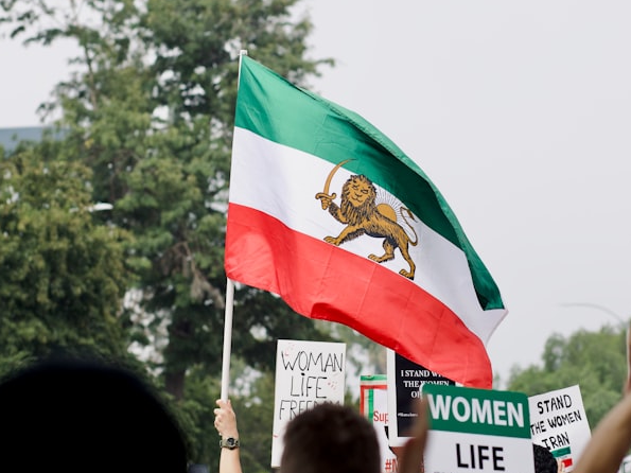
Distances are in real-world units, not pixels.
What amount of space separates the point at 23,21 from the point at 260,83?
36676mm

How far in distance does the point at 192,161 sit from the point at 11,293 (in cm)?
743

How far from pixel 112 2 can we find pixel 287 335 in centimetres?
1120

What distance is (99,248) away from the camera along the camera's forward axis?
39582 mm

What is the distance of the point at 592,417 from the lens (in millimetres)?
73057

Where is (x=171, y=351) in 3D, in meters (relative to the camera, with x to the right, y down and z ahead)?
(-4.13, 3.30, 45.66)

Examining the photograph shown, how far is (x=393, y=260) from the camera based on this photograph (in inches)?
426

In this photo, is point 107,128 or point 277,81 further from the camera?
point 107,128

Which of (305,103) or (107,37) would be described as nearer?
(305,103)

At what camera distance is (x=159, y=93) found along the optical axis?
47.2 metres

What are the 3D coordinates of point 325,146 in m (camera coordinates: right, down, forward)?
(0.07, -0.63, 11.19)

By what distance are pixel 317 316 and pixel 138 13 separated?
122 ft

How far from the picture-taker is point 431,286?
35.6 ft

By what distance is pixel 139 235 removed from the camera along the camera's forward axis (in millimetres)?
45415

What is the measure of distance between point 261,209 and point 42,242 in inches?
1119

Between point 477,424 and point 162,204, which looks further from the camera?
point 162,204

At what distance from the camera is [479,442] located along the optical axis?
6.61m

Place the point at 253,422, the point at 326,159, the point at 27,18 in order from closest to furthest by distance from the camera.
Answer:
1. the point at 326,159
2. the point at 27,18
3. the point at 253,422

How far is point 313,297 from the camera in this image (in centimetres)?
1074

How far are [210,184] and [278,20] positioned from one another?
526 centimetres

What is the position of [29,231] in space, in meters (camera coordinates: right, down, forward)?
(-7.00, -0.12, 39.10)

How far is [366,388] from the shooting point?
1431 centimetres

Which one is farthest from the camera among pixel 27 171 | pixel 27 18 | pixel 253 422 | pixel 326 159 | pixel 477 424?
pixel 253 422
